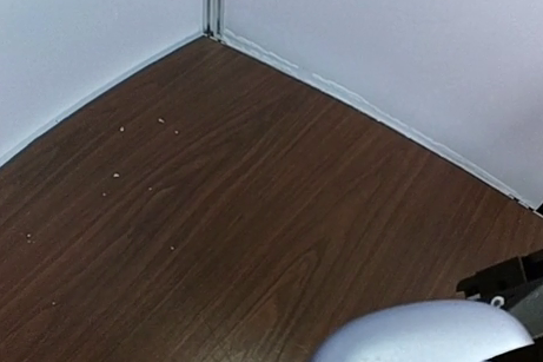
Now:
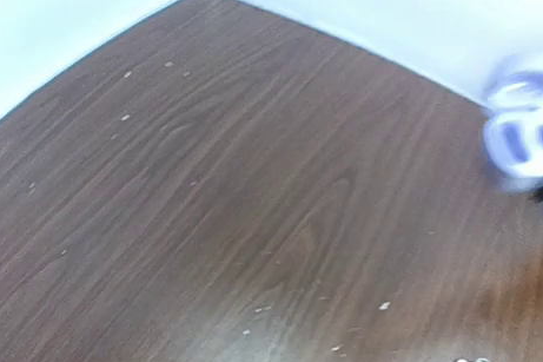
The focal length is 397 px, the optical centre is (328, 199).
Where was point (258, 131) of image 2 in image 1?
[238, 197]
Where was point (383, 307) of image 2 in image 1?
out of view
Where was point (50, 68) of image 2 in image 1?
[52, 115]
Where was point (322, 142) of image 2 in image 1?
[298, 211]
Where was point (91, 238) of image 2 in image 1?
[78, 292]
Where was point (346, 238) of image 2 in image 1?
[309, 311]
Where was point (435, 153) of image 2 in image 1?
[410, 225]
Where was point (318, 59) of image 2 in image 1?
[306, 119]
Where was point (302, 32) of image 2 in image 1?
[294, 88]
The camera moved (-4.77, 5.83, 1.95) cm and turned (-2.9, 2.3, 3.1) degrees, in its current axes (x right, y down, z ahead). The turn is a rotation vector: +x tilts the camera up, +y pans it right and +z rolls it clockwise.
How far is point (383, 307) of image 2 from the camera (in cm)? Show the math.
Match in image 1: out of view, so can't triangulate
Depth ≈ 34.8 cm
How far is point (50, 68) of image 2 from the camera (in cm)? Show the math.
Match in image 1: (52, 115)
Lens distortion: too large to triangulate
Depth ≈ 45.5 cm
